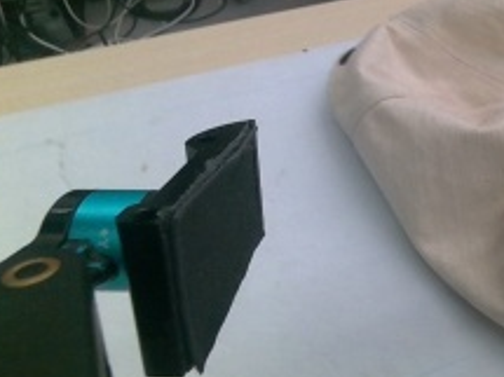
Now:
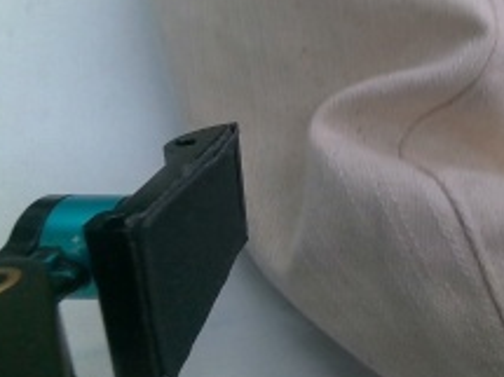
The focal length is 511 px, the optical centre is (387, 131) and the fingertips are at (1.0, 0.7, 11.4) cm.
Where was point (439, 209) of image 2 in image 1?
out of view
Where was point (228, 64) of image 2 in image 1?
[441, 196]
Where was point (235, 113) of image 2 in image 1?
[446, 225]
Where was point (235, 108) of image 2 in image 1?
[446, 222]
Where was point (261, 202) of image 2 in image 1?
[477, 274]
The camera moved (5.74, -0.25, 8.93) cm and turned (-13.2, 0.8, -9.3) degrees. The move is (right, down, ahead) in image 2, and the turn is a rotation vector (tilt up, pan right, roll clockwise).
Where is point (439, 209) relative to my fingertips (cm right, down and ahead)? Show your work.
Match in image 1: out of view, so can't triangulate
Depth by eye: about 9.7 cm
Right of the camera = (x - centre x) * depth / focal length = (439 - 387) * 9.7 / 511 = 1.0 cm
Down from the camera = (y - centre y) * depth / focal length = (209 - 131) * 9.7 / 511 = 1.5 cm
From the fingertips = (right, down, depth) - fingertips = (1.0, 1.5, 9.7) - (1.0, 0.7, 11.4) = (0.0, 0.8, -1.7) cm
Is that point where the fingertips would close? yes
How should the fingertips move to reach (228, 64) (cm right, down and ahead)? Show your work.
Match in image 1: (441, 196)
Lens distortion: small
Without the rotation = (441, 196) rotated by (13.2, -0.8, 9.3) degrees = (432, 86)
Disparity in x = 432 - 228 = 204 px
Pixels from centre = 432 - 387 = 45 px
Depth = (focal length * move right - pixels from centre * move ahead) / disparity = (511 * 5.74 - 45 * 8.93) / 204 = (2933.14 - 401.85) / 204 = 2531.29 / 204 = 12.4 cm
Right of the camera = (x - centre x) * depth / focal length = (228 - 387) * 12.4 / 511 = -3.9 cm
Down from the camera = (y - centre y) * depth / focal length = (64 - 131) * 12.4 / 511 = -1.6 cm
From the fingertips = (right, down, depth) - fingertips = (-3.9, -1.6, 12.4) - (1.0, 0.7, 11.4) = (-4.9, -2.3, 1.0) cm
Is that point where the fingertips would close? no
